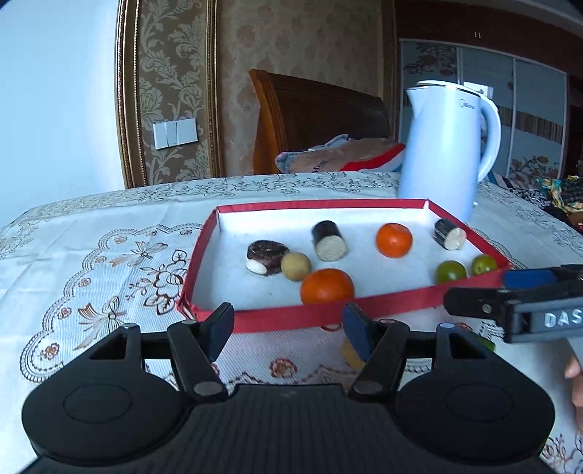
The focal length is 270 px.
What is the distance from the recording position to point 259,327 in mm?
195

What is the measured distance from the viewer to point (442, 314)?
0.21 meters

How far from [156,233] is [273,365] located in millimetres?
267

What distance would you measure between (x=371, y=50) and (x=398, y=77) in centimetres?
109.6

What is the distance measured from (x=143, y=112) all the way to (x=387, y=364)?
0.94 m

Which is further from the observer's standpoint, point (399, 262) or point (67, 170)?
point (67, 170)

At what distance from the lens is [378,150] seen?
153.8cm

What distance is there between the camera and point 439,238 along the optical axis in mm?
315

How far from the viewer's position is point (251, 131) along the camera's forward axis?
3.948 ft

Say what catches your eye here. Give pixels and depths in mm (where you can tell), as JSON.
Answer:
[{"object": "small tan fruit", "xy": [295, 267], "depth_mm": 249}, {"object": "tablecloth", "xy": [91, 263], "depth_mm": 282}, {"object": "red tray", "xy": [276, 319], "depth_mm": 192}, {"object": "yellowish fruit", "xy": [351, 354]}]

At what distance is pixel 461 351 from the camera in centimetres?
7.4

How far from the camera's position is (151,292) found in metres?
0.24

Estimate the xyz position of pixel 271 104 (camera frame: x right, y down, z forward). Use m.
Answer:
(-0.077, -0.613, 1.106)

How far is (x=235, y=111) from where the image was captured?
109.1 cm

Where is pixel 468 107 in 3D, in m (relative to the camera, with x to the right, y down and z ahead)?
(0.285, -0.215, 0.325)

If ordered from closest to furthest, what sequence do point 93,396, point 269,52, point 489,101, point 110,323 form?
point 93,396 → point 110,323 → point 489,101 → point 269,52

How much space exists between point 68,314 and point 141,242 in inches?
5.96

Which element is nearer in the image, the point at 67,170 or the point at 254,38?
the point at 67,170
